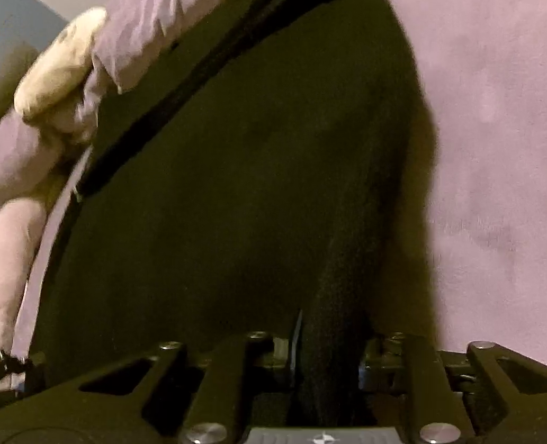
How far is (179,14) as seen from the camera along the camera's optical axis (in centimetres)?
64.6

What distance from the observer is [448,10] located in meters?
0.20

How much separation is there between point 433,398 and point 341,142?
0.13 meters

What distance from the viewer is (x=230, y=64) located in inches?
13.96

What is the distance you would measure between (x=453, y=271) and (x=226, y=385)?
0.356 feet

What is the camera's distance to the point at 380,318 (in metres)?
0.16

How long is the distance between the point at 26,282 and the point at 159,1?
0.63m

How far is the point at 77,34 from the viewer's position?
0.73m

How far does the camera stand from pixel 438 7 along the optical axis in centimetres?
20.6

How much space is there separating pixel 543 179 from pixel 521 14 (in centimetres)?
10.0

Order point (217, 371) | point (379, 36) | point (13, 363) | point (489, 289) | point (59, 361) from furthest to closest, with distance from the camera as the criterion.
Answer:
point (13, 363) → point (59, 361) → point (379, 36) → point (489, 289) → point (217, 371)

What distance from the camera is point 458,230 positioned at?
0.15 m

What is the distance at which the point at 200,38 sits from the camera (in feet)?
1.51

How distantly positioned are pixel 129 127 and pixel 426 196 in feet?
1.34

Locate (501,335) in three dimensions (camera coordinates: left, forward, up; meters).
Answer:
(-0.081, 0.120, -0.041)

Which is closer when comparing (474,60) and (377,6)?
(474,60)

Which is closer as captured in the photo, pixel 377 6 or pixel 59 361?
pixel 377 6

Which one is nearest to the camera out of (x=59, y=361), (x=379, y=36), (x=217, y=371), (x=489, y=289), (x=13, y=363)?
(x=217, y=371)

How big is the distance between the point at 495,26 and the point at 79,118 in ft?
2.73

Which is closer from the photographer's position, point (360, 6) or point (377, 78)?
point (377, 78)

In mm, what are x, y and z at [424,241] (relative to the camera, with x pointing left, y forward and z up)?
(-64, 159, -8)

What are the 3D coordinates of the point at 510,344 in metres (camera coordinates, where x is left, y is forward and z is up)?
(-0.083, 0.117, -0.044)

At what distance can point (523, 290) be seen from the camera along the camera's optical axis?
4.74 inches
